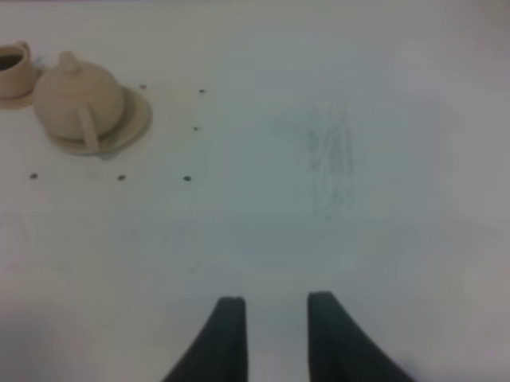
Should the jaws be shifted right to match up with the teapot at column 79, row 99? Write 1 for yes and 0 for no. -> 0
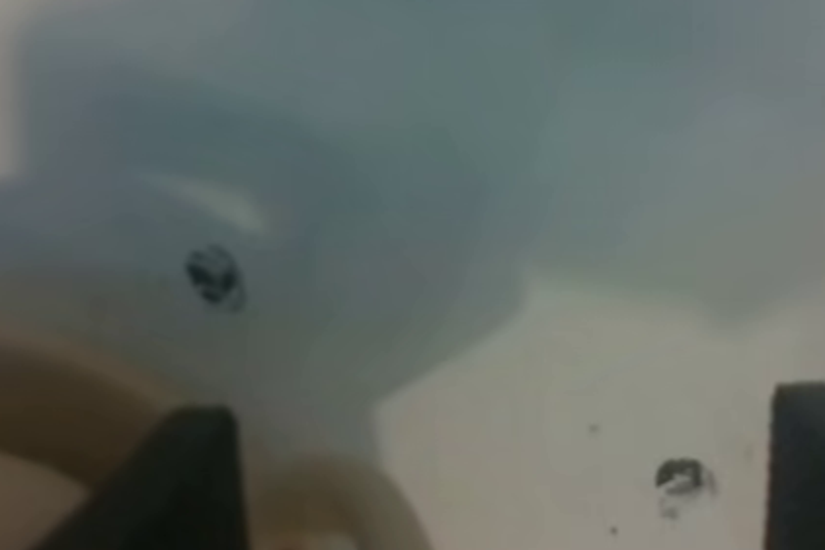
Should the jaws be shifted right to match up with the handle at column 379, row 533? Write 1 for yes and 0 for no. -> 0
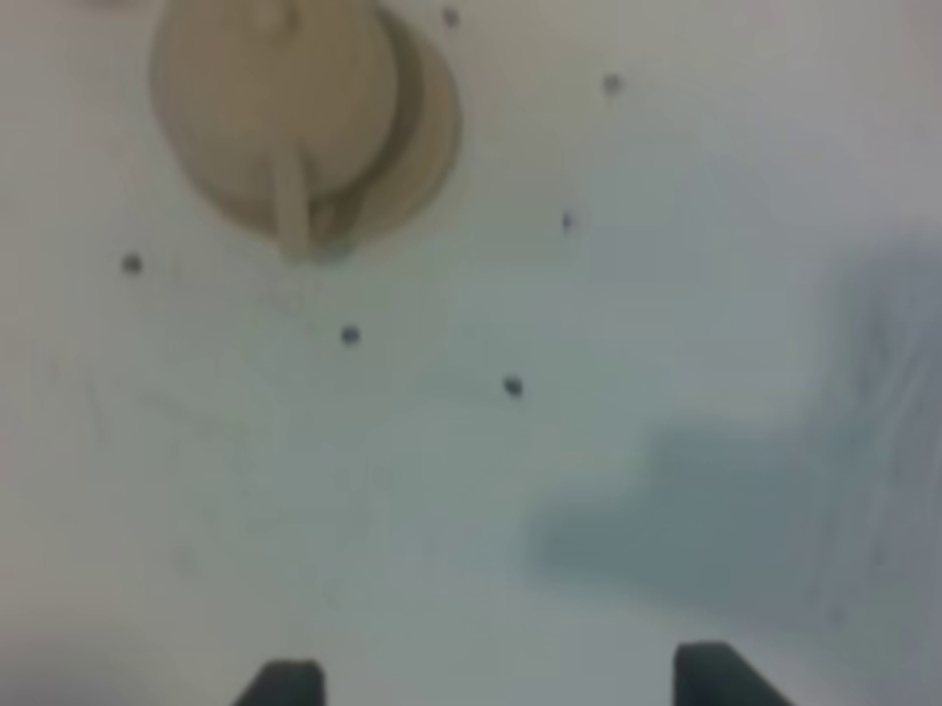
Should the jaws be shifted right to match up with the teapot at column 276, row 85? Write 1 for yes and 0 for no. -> 0
